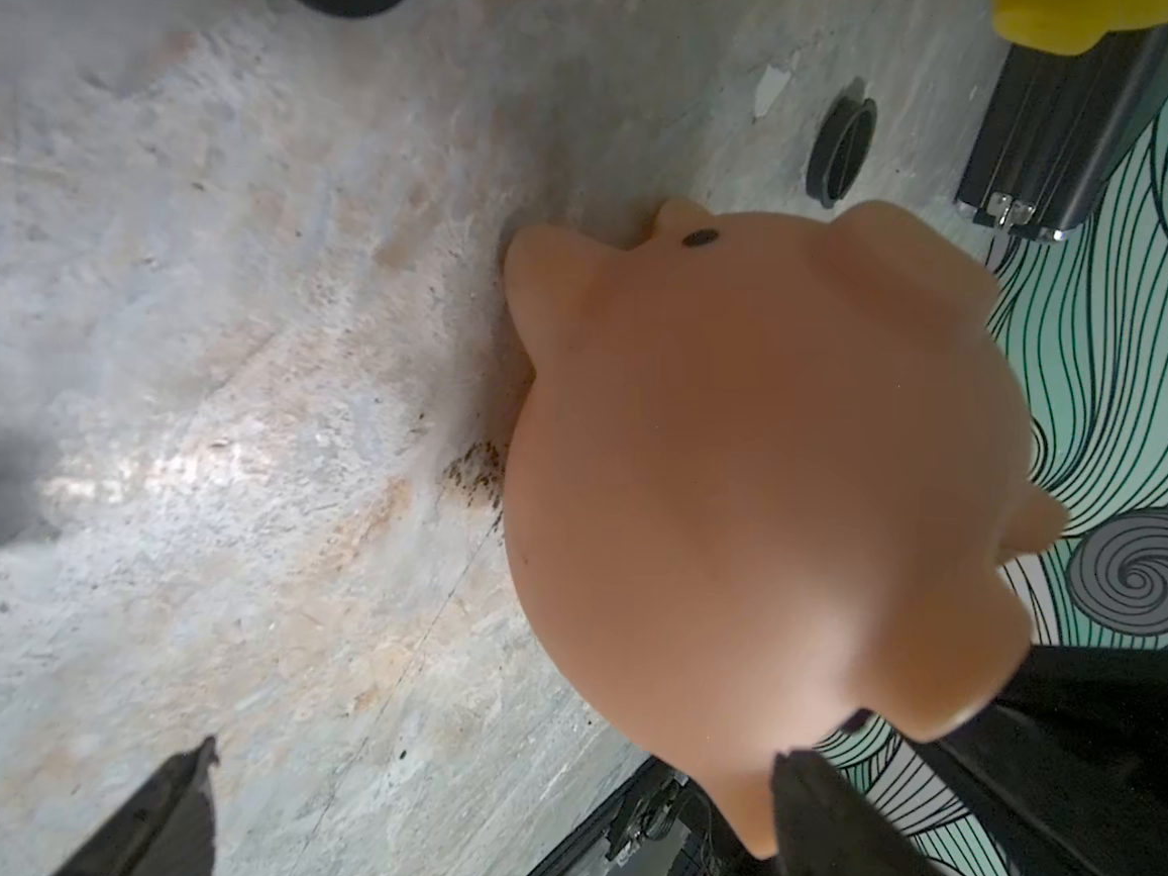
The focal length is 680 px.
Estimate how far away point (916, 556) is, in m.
0.111
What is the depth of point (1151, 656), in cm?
14.3
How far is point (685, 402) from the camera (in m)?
0.124
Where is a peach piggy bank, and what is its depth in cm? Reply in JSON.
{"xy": [770, 494], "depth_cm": 11.6}
